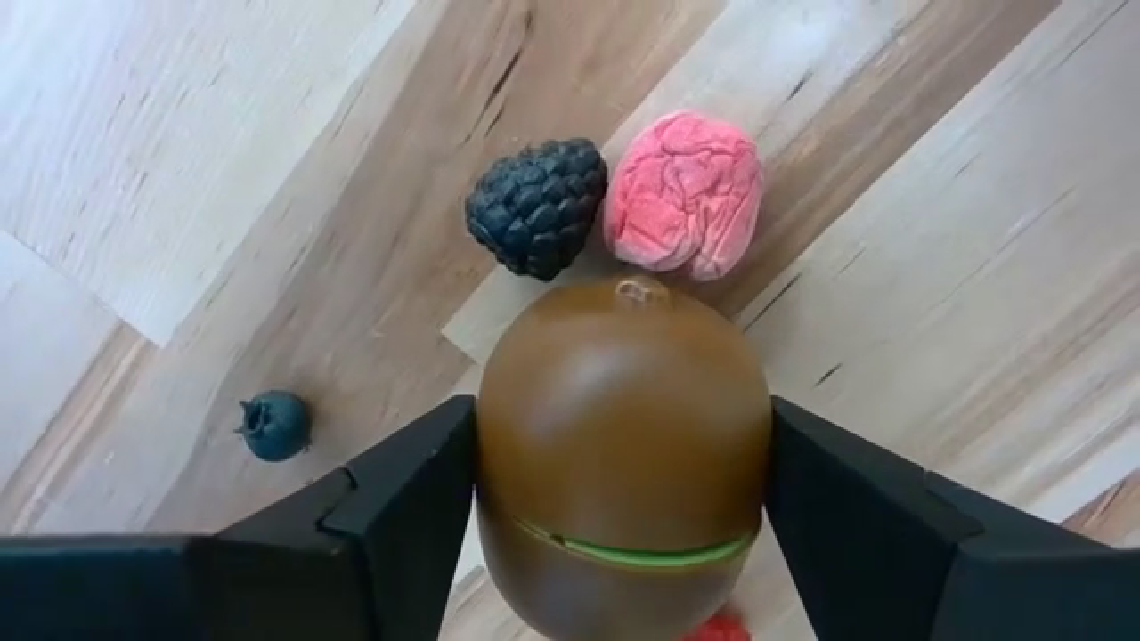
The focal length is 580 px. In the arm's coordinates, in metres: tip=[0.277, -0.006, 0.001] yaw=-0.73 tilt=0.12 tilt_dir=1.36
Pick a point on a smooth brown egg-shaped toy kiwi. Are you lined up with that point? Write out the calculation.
Smooth brown egg-shaped toy kiwi: pixel (622, 444)
Where the gripper would land: (627, 426)
Gap right in the picture ≈ -0.001 m
Gap up in the picture ≈ 0.006 m (measured parallel to the ground, though from here the point appears below the landing spot)
Picture right, in the arm's axes = (cos(yaw), sin(yaw)) = (cos(-0.73), sin(-0.73)) = (0.745, -0.667)
Picture up, in the arm's axes = (-sin(yaw), cos(yaw)) = (0.667, 0.745)
Move = gap right * picture right + gap up * picture up = -0.001 * (0.745, -0.667) + 0.006 * (0.667, 0.745) = (0.003, 0.005) m
Goal = tip + move = (0.277, -0.006) + (0.003, 0.005) = (0.280, -0.001) m
Length of the move = sqrt(0.003^2 + 0.005^2) = 0.006 m
Lined up (within 0.02 m)? 0.006 < 0.02, so yes
